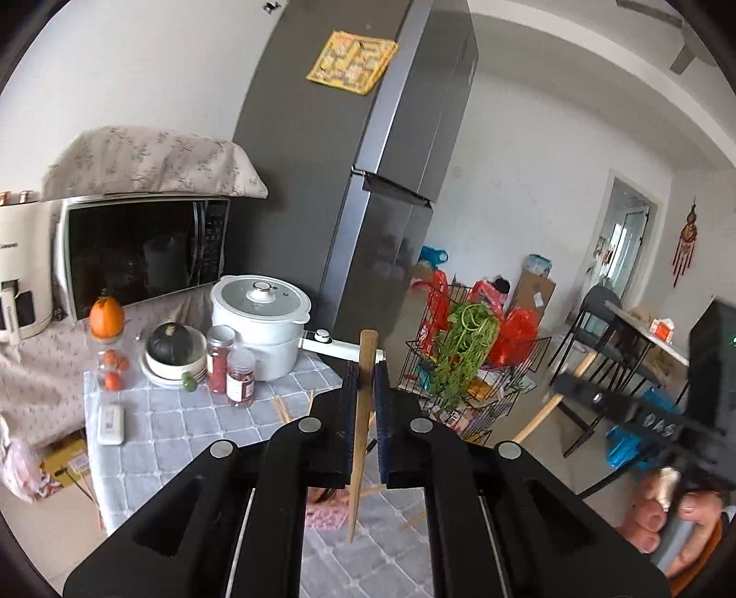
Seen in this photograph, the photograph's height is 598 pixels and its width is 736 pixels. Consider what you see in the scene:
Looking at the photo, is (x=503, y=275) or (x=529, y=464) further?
(x=503, y=275)

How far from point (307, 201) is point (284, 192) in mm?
97

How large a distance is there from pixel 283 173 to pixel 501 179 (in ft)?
8.113

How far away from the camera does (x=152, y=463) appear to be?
0.315 meters

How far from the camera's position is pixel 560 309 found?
96.16 inches

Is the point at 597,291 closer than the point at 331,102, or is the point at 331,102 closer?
the point at 331,102

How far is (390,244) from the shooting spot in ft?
3.261

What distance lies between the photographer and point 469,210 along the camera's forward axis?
267.8 centimetres

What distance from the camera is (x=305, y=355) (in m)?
0.753

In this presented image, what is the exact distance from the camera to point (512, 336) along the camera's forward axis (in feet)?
1.857

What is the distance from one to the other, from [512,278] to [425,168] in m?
2.069

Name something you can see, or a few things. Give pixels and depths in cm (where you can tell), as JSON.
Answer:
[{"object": "wooden chopstick", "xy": [361, 437]}, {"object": "remote", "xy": [111, 423]}, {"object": "pink utensil basket", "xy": [324, 513], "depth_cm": 30.8}, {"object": "squash", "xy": [173, 352], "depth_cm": 47.4}, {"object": "microwave", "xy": [138, 249], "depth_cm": 46.8}, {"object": "white pot", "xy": [260, 322], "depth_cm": 52.8}]

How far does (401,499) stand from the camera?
16.58 inches

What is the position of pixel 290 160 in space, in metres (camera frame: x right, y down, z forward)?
(-0.233, -0.422, 0.756)

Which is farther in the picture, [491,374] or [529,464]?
[491,374]

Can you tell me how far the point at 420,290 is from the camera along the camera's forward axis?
8.973ft

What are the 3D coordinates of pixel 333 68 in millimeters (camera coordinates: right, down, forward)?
(-98, -674, 615)

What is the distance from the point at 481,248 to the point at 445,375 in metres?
2.432
